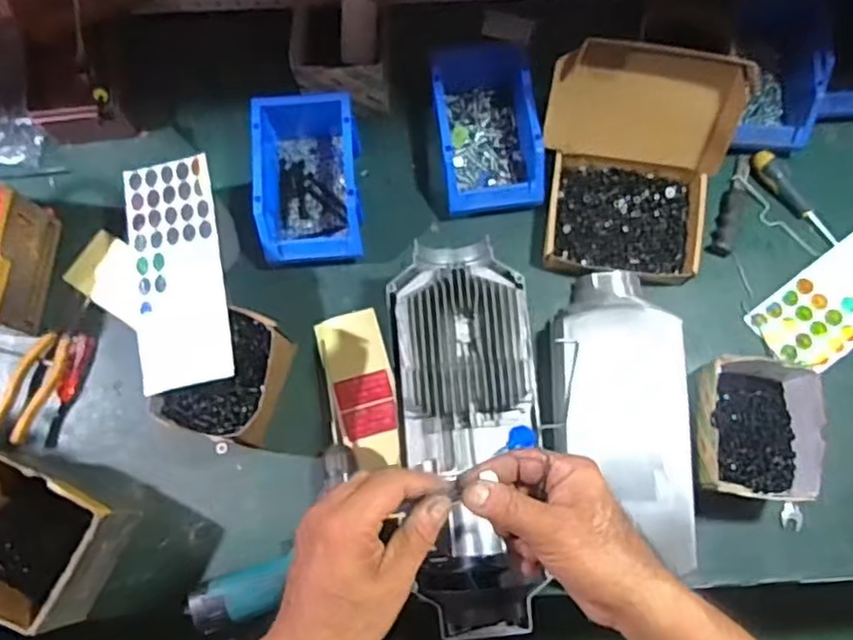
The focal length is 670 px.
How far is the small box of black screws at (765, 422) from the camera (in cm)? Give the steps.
Opposite edges: (758, 356), (759, 501)
Real size: about 15.9 cm
Size in pixels = sqrt((759 - 758)^2 + (501 - 356)^2) = 145 px
Depth = focal length * real size / size in pixels = 670 * 15.9 / 145 = 73.5 cm
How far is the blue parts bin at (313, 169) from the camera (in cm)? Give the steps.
Opposite edges: (300, 95), (310, 264)
Real size: about 20.0 cm
Size in pixels = sqrt((310 - 300)^2 + (264 - 95)^2) = 169 px
Depth = focal length * real size / size in pixels = 670 * 20.0 / 169 = 79.3 cm
